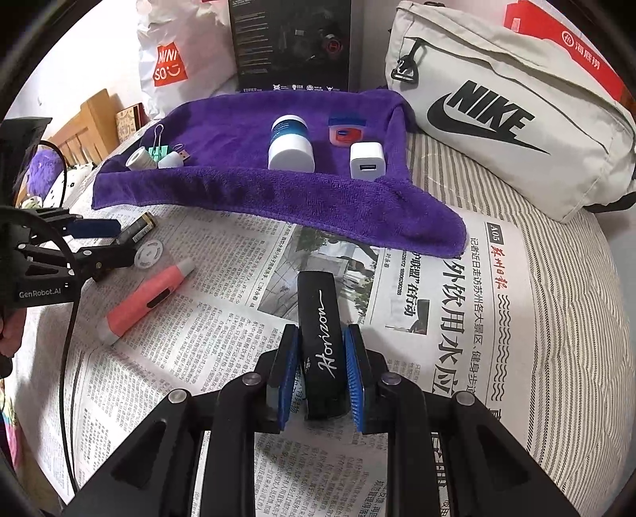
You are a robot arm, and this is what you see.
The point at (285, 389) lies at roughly 7 cm from the camera.
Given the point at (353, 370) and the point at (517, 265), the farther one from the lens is the point at (517, 265).
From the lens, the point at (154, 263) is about 15 cm away.
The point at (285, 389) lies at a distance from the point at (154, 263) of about 15 cm.
